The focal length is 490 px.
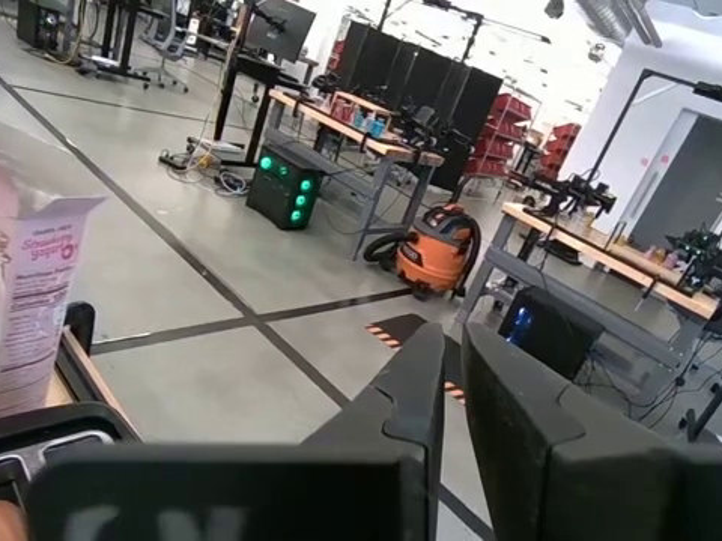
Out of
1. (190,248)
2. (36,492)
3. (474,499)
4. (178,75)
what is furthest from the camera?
(178,75)

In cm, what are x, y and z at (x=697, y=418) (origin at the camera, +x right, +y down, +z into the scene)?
(184.6, 81.5, 251.4)

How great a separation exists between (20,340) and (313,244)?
311.5cm

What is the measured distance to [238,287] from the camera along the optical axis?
8.559ft

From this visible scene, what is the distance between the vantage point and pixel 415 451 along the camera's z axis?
52mm

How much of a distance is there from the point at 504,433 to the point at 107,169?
3913 millimetres

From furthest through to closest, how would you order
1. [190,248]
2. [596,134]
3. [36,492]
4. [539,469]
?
[596,134]
[190,248]
[539,469]
[36,492]

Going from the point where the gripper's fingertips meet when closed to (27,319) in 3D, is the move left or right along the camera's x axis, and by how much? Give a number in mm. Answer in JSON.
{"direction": "left", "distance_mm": 246}

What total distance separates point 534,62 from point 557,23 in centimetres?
42.4

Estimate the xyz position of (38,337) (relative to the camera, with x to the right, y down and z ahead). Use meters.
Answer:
(-0.228, 0.048, 0.364)

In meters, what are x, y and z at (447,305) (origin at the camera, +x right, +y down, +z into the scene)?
(0.587, 0.237, 3.242)

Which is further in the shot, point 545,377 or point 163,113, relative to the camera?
point 163,113

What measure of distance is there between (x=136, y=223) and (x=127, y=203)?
271 millimetres

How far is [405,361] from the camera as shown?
0.274ft

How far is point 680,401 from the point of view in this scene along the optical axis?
271.8cm

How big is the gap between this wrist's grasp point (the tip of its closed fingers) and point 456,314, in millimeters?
3127

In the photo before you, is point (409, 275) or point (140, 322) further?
point (409, 275)

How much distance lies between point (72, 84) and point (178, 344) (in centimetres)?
408.7

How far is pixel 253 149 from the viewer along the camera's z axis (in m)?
4.264

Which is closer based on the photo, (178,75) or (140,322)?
(140,322)

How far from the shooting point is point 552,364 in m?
2.504

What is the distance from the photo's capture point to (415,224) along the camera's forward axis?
322.4 cm

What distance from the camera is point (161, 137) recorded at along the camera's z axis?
14.842ft

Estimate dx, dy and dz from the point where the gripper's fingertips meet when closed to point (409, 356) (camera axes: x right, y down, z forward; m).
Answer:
(-0.011, -0.002, -0.022)

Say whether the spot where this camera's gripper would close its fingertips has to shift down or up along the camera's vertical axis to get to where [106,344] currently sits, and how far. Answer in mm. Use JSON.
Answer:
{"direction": "down", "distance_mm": 263}

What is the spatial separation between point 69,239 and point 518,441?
1.141 feet

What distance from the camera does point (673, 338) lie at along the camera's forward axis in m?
2.480
